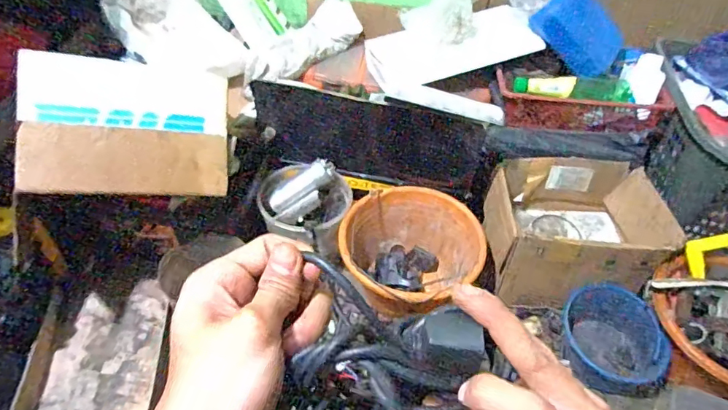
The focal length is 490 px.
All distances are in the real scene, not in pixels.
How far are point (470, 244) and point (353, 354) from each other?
28.09 inches

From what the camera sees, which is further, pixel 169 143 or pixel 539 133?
pixel 539 133

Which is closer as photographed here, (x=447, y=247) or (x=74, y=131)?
(x=74, y=131)

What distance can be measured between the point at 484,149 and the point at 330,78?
0.35 m

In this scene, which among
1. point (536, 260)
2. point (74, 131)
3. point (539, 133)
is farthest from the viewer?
point (539, 133)

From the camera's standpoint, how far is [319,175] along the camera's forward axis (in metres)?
0.93

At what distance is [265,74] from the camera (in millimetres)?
994

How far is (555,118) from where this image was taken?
0.97 meters

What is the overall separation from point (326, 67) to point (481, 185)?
1.353 ft

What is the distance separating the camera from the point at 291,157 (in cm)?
94.5

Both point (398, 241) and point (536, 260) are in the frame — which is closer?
point (536, 260)

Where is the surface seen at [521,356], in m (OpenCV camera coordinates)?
(0.075, 0.072, 0.231)

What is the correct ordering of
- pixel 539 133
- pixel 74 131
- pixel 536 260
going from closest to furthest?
pixel 74 131, pixel 536 260, pixel 539 133

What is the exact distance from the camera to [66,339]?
868 millimetres

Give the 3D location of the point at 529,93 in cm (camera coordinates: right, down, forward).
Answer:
(32.8, -22.1, 94.5)

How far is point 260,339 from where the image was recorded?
213 millimetres

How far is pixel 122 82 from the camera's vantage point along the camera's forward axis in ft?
2.47

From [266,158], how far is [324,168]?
0.365ft

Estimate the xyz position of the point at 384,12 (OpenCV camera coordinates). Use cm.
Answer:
(4.5, -41.1, 102.9)

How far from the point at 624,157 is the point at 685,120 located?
126 mm

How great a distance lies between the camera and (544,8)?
2.995 ft

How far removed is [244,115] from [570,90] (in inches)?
24.61

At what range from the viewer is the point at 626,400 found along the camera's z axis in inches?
33.89
